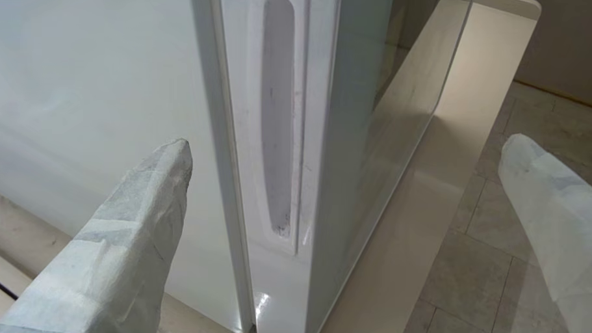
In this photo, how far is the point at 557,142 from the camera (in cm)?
189.2

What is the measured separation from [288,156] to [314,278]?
0.306 ft

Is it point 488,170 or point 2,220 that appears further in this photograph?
point 488,170

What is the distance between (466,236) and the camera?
151.5cm

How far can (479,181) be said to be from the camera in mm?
1676

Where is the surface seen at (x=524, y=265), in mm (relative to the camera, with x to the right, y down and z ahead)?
(812, 350, 1450)

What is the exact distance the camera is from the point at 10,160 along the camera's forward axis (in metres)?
0.35

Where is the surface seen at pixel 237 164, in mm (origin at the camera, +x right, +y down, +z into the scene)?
(-27, -1, 196)

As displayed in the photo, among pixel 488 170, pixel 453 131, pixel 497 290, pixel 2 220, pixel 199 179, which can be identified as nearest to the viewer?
pixel 199 179

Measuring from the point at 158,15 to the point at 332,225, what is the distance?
13.1 cm

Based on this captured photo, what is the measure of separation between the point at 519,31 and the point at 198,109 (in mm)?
765

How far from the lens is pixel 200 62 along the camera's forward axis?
15.6cm

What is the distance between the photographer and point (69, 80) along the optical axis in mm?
214

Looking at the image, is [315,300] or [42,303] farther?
[315,300]

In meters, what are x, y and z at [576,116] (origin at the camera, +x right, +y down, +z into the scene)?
(1.395, -0.247, 2.027)

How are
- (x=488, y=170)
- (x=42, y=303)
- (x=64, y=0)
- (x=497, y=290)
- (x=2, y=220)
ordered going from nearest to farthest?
(x=42, y=303) → (x=64, y=0) → (x=2, y=220) → (x=497, y=290) → (x=488, y=170)

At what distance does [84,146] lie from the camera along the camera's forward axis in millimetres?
252

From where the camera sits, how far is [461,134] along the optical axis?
1.796 feet

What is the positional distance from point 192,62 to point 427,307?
1.34m

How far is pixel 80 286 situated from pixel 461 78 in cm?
65.3

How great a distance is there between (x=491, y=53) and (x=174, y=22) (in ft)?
2.23

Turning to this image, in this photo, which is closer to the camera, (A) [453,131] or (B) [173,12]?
(B) [173,12]

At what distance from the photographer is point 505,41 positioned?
72.9 cm
